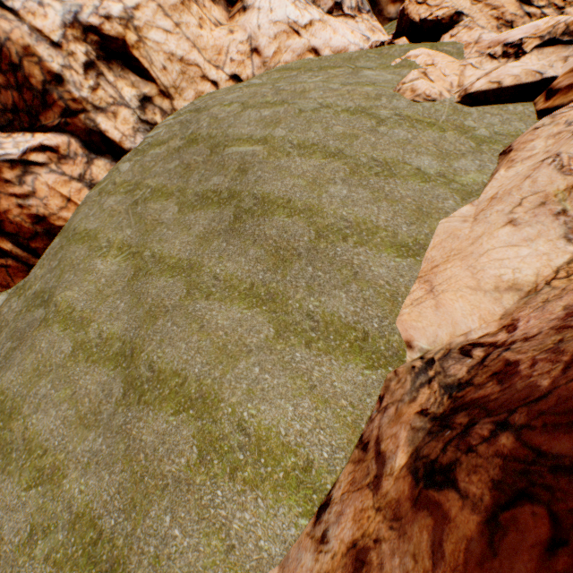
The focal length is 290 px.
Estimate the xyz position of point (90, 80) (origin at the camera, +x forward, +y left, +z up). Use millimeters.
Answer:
(15414, 10525, 11103)

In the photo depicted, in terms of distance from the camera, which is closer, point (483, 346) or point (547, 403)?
point (547, 403)

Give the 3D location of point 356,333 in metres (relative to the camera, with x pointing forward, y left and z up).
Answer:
(6.91, -1.70, -1.13)

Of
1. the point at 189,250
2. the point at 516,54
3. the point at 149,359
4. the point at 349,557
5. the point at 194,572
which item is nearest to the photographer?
the point at 349,557

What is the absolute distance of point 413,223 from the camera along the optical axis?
26.9 feet

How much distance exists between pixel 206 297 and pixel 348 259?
4.19m

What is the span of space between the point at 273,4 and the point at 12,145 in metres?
19.3

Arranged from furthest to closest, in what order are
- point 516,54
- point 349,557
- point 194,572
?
1. point 516,54
2. point 194,572
3. point 349,557

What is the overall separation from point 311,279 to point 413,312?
8.72ft

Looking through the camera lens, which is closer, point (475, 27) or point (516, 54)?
point (516, 54)

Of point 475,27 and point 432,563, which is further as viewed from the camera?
point 475,27

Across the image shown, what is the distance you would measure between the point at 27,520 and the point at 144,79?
2059 cm

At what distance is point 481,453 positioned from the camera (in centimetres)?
301

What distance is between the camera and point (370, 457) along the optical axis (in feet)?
16.0

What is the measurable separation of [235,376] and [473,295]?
5523 millimetres

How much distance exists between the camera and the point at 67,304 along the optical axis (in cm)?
1045

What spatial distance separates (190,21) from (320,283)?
2052 centimetres

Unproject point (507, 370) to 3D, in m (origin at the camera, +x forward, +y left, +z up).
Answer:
(3.78, -2.91, -1.10)

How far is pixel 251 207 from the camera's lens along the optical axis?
980 centimetres

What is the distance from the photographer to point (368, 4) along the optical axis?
23969 mm

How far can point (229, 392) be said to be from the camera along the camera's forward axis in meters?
6.30

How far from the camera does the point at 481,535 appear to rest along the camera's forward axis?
8.20ft

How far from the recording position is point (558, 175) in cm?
618
